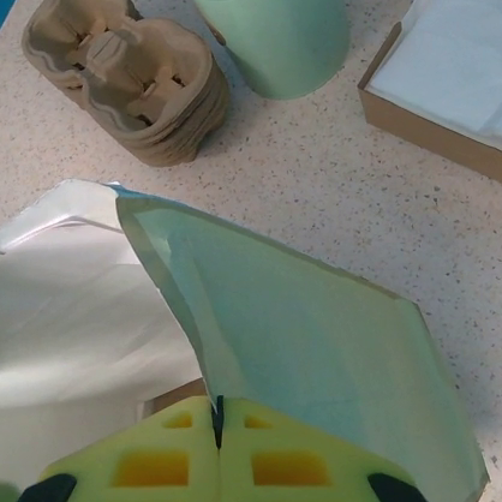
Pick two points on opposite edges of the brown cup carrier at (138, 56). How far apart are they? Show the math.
Real span ≈ 10.2 cm
Endpoints: (90, 112), (171, 20)
Span in the image = √((171 - 90)² + (112 - 20)²) = 123 px
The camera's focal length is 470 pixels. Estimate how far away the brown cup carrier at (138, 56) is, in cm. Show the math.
Depth = focal length × real span / span in the image = 470 × 10.2 / 123 = 39.0 cm
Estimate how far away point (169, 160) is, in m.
0.41
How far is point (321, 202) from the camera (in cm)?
39.5
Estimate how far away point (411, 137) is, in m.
0.36
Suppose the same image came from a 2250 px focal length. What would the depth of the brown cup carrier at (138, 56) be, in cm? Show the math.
Depth = focal length × real span / span in the image = 2250 × 10.2 / 123 = 186.6 cm
